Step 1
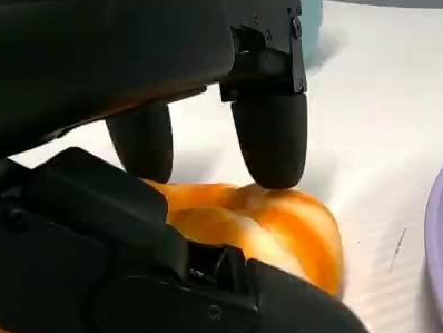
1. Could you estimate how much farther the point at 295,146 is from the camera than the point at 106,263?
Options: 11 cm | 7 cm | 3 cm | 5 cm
7 cm
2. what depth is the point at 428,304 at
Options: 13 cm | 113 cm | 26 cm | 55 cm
13 cm
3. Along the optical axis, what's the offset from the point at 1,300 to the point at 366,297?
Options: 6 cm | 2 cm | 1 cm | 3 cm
6 cm
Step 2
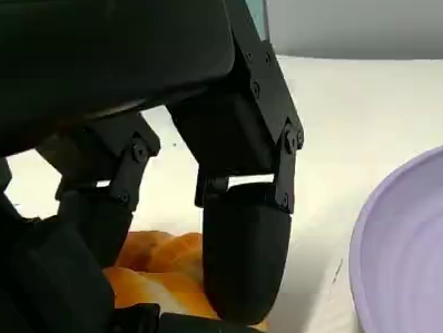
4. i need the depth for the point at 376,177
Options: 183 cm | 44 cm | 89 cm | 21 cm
21 cm
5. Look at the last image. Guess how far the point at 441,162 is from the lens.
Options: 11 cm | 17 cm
17 cm
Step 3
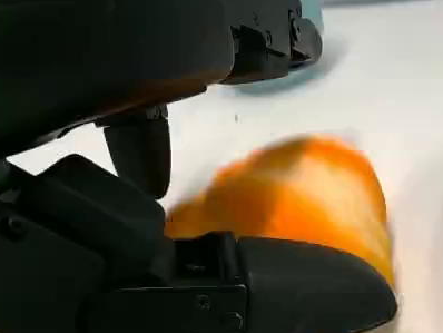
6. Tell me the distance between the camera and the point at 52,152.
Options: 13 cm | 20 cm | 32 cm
32 cm
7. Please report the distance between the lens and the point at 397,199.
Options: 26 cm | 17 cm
17 cm
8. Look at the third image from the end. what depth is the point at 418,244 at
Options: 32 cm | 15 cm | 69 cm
15 cm
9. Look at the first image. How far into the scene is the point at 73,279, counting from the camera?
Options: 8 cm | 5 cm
8 cm
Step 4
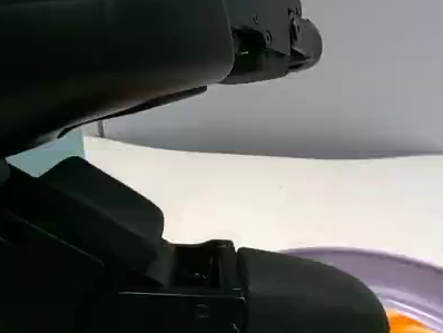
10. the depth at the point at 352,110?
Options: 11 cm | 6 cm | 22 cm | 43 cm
43 cm
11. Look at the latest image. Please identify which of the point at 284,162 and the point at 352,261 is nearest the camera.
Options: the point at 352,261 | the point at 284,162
the point at 352,261
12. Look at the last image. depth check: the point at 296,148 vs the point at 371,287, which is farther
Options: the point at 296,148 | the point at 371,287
the point at 296,148
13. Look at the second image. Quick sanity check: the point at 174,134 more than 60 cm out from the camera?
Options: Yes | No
No
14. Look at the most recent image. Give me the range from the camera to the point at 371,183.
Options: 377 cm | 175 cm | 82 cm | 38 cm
38 cm
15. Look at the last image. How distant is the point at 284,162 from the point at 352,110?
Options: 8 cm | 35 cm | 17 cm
8 cm
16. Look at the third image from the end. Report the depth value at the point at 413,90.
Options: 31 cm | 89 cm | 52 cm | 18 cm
31 cm
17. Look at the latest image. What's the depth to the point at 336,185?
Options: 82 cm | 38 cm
38 cm
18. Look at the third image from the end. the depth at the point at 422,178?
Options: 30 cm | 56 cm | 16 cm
16 cm
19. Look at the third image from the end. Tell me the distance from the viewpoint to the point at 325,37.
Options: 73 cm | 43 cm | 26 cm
43 cm
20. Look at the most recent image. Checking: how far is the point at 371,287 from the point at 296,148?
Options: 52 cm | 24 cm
24 cm
